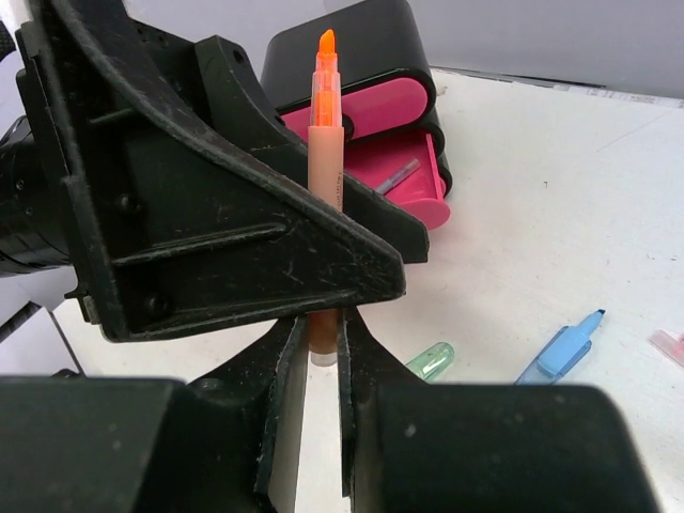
How far are the surface at (580, 168) and the surface at (526, 467) from each other (mm)? Roughly is fine. Answer in JSON.
=> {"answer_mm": 536}
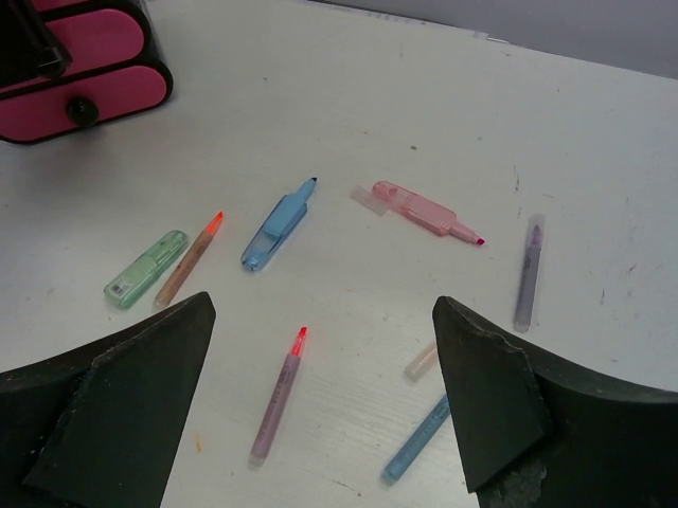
How far are the surface at (88, 404) and the surface at (166, 404) from each other (mm)? Roughly is fine. Answer in JSON.
=> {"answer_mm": 38}
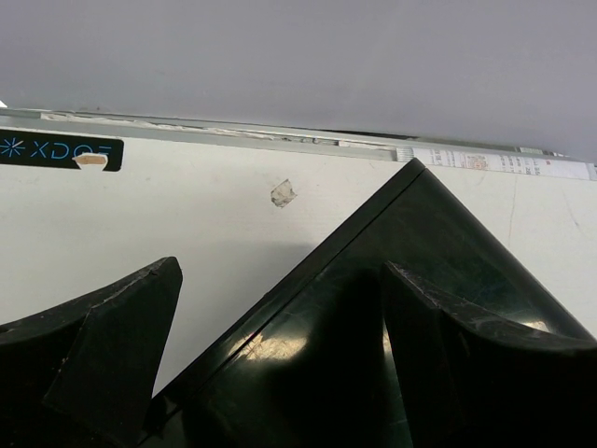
How far are the surface at (421, 329) and the surface at (447, 289) from each other (mm)? Roughly is fine. Answer in JSON.
=> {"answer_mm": 67}
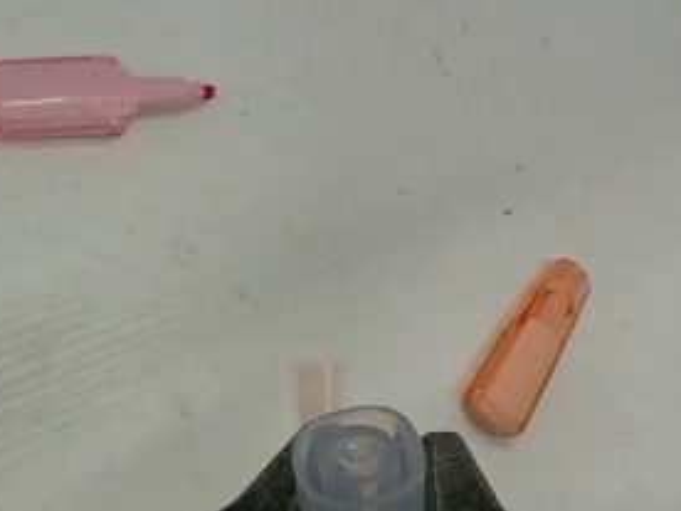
How far are the surface at (215, 487) and the surface at (206, 386) from each other (mm)? Roughly is fine. Answer in JSON.
=> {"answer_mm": 34}
